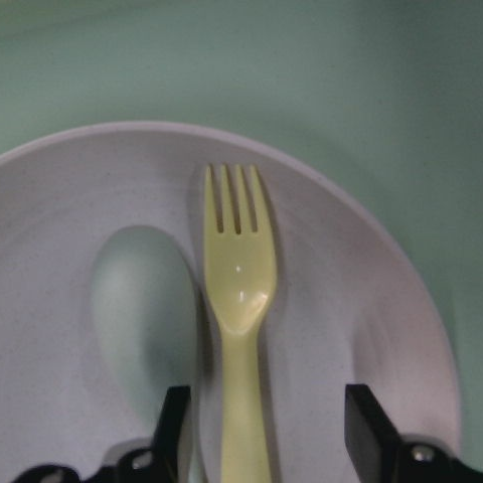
[request] To get the smooth mint-green tray located at [412, 110] centred in the shot as soon as possible, should the camera turn left or right?
[reply] right
[request] Bucketing x into two bins where bin 0 is the left half, which does the part of the plate located at [10, 331] fall in, column 0 or column 1?
[reply] column 0
